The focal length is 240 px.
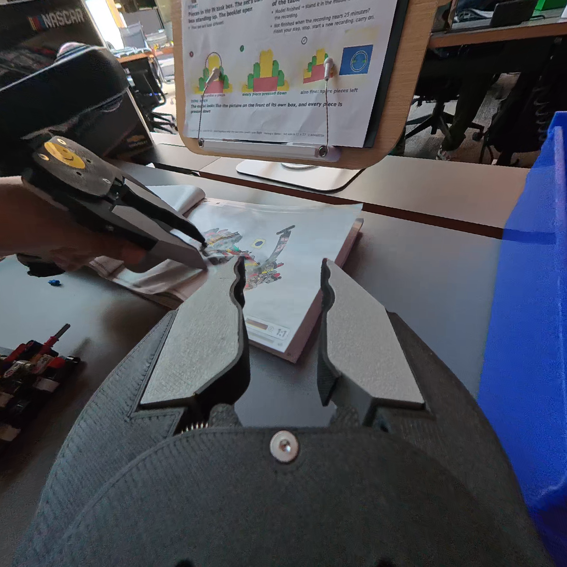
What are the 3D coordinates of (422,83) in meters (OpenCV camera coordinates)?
(0.830, -1.194, 1.418)

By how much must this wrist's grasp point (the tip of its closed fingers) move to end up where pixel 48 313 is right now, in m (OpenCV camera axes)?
(-0.259, 0.047, 0.110)

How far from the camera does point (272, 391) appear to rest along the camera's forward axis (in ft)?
0.578

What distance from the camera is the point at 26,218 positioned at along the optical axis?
0.188 m

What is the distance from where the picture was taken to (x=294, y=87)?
0.284m

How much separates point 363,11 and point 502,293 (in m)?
0.296

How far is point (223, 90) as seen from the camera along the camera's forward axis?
1.075 feet

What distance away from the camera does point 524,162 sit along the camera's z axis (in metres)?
1.591

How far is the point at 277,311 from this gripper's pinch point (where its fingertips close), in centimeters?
7.2

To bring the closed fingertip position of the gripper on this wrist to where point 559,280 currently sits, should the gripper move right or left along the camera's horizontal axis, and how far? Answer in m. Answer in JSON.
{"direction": "right", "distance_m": 0.109}

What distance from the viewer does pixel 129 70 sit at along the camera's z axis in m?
2.736

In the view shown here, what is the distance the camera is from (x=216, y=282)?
0.362 feet

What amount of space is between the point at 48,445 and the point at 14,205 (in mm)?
181

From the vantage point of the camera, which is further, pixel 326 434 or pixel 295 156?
pixel 295 156

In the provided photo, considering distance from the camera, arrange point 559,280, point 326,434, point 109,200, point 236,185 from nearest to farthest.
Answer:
point 326,434
point 559,280
point 109,200
point 236,185

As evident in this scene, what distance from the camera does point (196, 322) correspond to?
8.7 cm

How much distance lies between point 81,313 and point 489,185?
51.7 centimetres

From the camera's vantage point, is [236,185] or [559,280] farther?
[236,185]

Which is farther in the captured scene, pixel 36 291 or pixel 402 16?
pixel 36 291

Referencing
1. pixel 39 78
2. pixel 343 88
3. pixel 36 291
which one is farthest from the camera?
pixel 36 291

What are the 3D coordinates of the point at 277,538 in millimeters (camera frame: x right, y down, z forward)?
(-1, 41, 39)

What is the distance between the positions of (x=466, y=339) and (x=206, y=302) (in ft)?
0.641

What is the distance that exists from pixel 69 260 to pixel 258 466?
0.271m

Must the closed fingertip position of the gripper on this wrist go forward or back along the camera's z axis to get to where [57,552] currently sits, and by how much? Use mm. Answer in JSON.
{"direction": "back", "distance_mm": 115}

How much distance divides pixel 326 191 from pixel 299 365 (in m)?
0.268

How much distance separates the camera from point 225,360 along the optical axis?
0.238ft

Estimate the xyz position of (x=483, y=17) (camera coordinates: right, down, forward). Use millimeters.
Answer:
(937, -1245, 1113)
